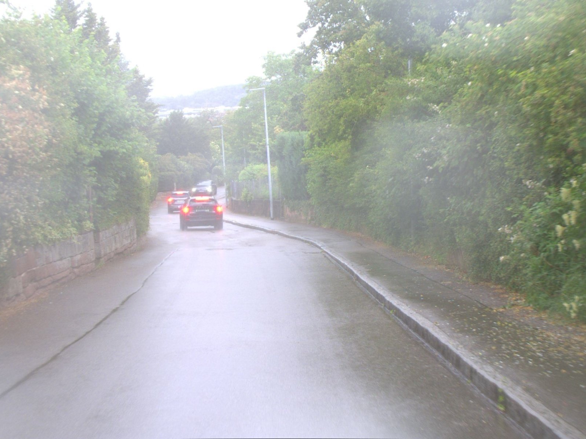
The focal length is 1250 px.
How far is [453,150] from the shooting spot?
64.2ft

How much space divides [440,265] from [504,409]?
15782 mm

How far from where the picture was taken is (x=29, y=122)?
15.4 m

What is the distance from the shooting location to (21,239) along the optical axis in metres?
16.0

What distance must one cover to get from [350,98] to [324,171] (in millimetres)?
6864

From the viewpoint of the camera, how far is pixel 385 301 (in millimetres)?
19234

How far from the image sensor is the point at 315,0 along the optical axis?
3509cm

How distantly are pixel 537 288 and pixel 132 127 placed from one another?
1450 centimetres

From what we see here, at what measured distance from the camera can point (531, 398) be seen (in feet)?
29.4

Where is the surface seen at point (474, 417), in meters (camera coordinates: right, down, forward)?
(1.31, 1.42, 9.06)

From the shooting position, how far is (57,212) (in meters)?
21.2

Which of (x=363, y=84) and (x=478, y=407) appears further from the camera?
(x=363, y=84)

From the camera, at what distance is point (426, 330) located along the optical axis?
13.7 meters

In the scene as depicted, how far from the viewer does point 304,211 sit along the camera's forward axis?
172ft

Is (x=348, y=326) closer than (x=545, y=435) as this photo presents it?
No

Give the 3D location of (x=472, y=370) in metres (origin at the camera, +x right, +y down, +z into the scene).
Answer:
(1.51, 1.26, 10.56)

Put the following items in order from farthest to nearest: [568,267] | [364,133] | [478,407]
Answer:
[364,133], [568,267], [478,407]

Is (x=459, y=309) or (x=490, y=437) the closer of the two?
(x=490, y=437)

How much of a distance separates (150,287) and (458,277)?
5.53m

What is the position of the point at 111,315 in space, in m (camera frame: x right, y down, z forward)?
(-2.49, 1.31, 17.16)

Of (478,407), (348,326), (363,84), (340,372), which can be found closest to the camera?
(478,407)

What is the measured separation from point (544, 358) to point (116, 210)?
1902 centimetres

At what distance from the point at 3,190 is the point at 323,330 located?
13.6 feet
